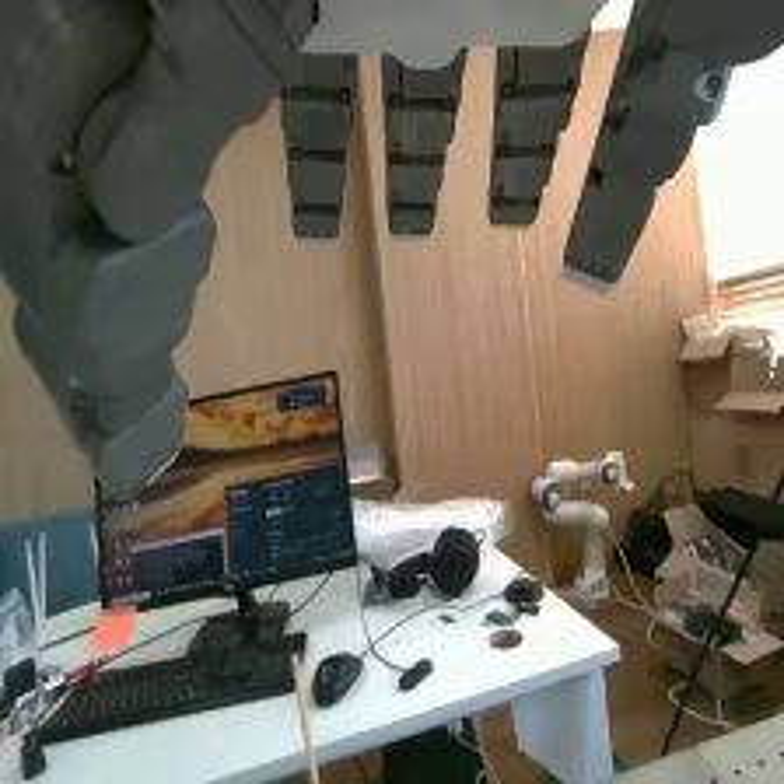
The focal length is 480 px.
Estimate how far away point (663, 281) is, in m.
2.932
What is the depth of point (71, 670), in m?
0.993
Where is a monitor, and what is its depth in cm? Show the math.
Position in the image: (257, 495)
Endpoints: (100, 511), (343, 475)
Size in the image = sqrt((343 - 100)^2 + (511 - 475)^2) = 246 px
Actual size ≈ 50.9 cm
Distance = focal length * actual size / size in the image = 480 * 50.9 / 246 = 99.3 cm
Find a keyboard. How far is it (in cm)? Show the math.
Position in the image: (110, 701)
Endpoints: (56, 712), (289, 664)
Size in the image = sqrt((289 - 56)^2 + (712 - 664)^2) = 238 px
Actual size ≈ 40.2 cm
Distance = focal length * actual size / size in the image = 480 * 40.2 / 238 = 81.1 cm
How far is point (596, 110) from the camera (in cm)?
288.1
